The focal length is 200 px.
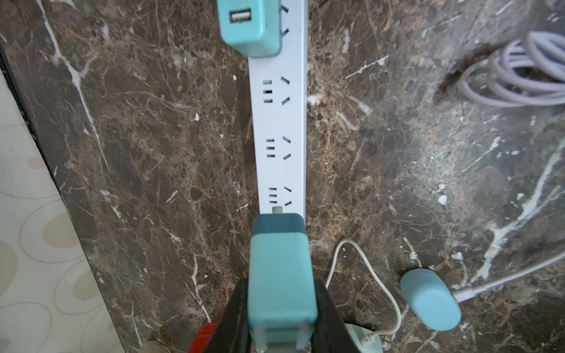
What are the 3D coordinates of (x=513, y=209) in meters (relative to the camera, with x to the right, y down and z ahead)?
(0.208, 0.028, 0.175)

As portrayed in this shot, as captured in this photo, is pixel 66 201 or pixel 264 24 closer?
pixel 264 24

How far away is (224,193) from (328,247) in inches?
5.27

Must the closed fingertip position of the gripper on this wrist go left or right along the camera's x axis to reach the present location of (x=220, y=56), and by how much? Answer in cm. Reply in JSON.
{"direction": "left", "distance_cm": 5.5}

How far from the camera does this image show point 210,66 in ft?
0.62

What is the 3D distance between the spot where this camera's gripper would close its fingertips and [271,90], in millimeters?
128

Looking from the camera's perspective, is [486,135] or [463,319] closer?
[486,135]

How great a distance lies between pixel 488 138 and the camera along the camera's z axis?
16.2cm

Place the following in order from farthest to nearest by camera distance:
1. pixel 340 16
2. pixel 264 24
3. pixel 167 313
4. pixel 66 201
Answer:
pixel 167 313, pixel 66 201, pixel 340 16, pixel 264 24

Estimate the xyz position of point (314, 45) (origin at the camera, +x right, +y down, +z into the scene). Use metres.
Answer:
(0.029, -0.102, 0.165)

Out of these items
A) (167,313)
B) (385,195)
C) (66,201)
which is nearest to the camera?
(385,195)

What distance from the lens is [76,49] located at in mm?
210

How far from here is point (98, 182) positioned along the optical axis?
0.27m

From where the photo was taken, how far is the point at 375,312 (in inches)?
9.58

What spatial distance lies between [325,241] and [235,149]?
0.453 feet

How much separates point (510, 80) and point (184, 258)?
14.90 inches

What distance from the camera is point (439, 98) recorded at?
15.9cm

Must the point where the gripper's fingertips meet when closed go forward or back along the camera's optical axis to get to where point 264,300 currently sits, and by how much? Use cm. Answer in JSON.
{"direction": "back", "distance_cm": 2.5}

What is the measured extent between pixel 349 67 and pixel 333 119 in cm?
4.1

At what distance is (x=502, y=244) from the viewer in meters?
0.19

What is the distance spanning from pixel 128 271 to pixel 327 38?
1.336 ft

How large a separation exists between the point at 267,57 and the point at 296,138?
0.197ft

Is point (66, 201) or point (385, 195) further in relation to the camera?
point (66, 201)

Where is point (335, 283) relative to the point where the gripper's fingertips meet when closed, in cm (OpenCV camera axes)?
(6.8, 7.2, 14.6)

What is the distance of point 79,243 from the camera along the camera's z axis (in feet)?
1.15

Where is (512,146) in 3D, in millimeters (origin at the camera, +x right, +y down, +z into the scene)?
(189, -23, 160)

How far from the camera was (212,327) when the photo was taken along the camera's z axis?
0.31 m
